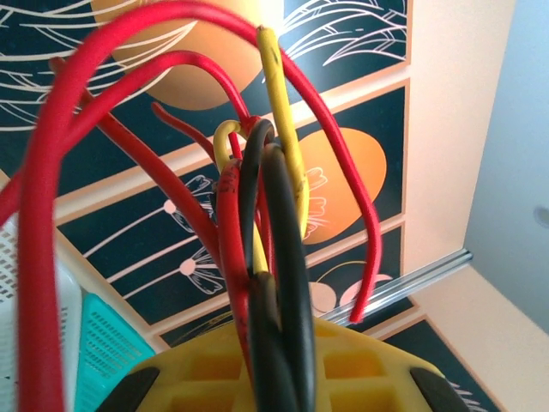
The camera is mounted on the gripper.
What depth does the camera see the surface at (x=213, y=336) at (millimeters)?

About 77 millimetres.

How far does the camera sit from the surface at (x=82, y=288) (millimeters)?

About 581 millimetres.

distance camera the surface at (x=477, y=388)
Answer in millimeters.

About 744 millimetres.

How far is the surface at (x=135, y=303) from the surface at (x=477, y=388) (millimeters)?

About 756 millimetres.

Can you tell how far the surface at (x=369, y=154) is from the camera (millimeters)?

About 640 millimetres.

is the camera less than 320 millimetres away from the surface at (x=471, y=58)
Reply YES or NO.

NO.

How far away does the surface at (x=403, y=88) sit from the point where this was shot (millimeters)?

About 582 millimetres.

